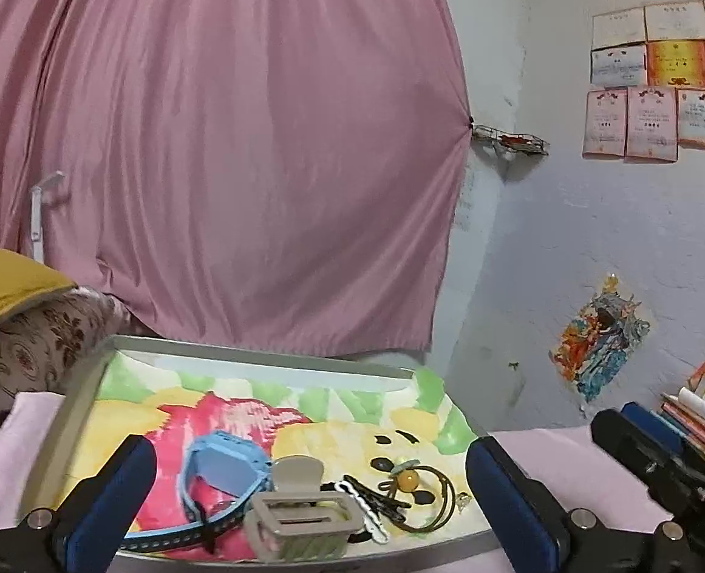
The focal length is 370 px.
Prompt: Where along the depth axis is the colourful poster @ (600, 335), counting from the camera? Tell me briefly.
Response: Estimated at 96.4cm.

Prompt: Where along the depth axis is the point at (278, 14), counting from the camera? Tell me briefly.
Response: Estimated at 103.1cm.

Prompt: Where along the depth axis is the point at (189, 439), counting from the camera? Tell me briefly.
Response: Estimated at 24.5cm.

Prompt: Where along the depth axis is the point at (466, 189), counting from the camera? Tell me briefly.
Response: Estimated at 147.1cm.

